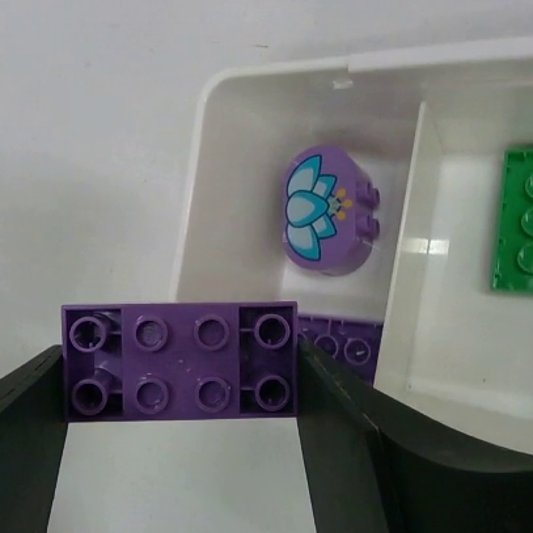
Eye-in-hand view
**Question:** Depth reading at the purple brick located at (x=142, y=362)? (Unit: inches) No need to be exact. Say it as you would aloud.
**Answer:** Five inches

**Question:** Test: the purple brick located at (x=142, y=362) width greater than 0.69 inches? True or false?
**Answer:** True

